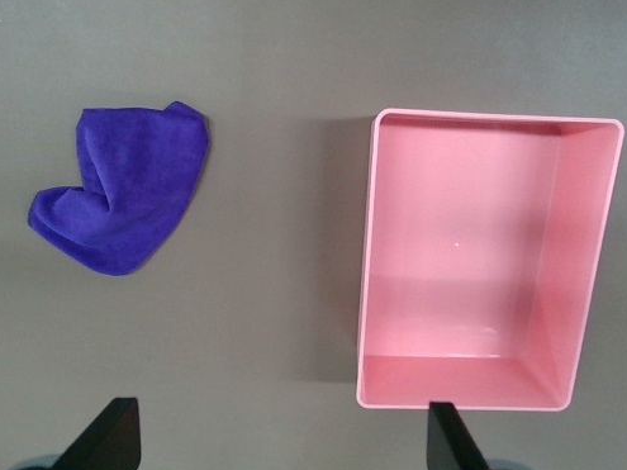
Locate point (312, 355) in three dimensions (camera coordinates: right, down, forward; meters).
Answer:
(-0.002, 0.154, 0.630)

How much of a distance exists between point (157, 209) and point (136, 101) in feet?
0.40

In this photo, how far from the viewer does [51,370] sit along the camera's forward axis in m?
0.63

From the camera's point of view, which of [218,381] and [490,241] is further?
[218,381]

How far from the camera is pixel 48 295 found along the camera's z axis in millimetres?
607

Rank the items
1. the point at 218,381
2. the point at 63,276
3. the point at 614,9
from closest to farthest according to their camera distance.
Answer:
the point at 614,9, the point at 63,276, the point at 218,381

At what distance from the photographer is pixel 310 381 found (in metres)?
0.64

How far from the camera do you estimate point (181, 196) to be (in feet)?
1.85

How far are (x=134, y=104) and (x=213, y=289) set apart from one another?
233 millimetres

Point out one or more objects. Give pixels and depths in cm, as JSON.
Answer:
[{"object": "empty pink bin", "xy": [484, 256], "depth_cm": 59.1}]

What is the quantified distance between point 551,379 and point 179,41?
0.57 m

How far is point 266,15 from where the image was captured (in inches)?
20.61

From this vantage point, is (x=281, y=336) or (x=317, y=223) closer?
(x=317, y=223)

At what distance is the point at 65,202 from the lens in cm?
55.2

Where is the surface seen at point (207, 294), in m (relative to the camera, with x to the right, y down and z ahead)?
(-0.131, 0.074, 0.608)

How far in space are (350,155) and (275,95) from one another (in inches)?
4.21

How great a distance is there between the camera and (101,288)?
0.60 m

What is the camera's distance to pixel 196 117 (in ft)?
1.79
